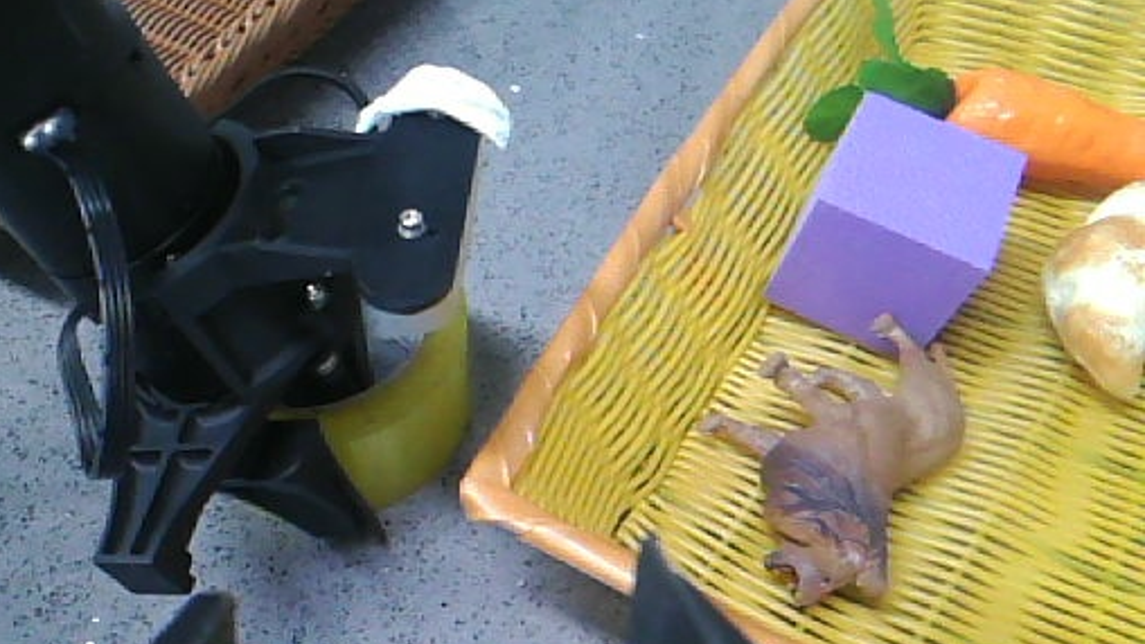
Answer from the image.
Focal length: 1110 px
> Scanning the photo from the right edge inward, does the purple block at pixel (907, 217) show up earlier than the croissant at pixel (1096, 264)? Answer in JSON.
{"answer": "no"}
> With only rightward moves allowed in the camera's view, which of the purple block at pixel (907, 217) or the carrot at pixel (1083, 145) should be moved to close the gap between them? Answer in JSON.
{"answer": "the purple block"}
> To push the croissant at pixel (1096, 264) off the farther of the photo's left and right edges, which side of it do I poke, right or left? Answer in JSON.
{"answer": "right"}
